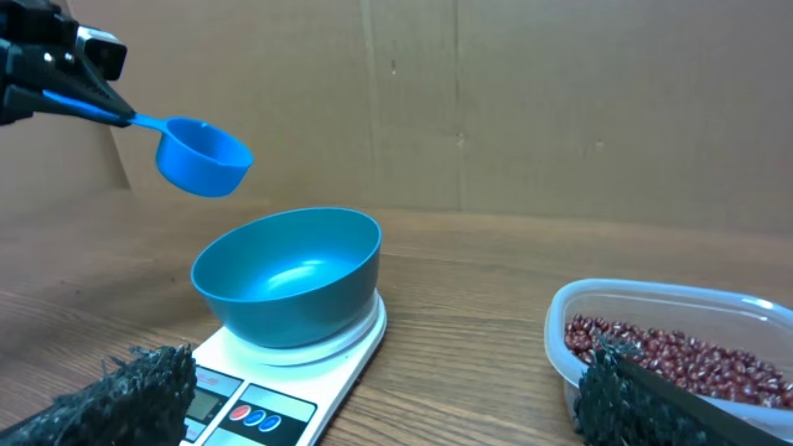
(1) Swinging the camera right or left: which one points it more away from the white scale @ <270, 390>? Return JSON.
Solution: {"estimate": "right"}
(2) Suppose a robot must pull the white scale @ <270, 390>, not push it, so it lines up with the image centre. Which side of the white scale @ <270, 390> should the gripper hold, right or left? Return JSON.
Solution: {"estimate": "right"}
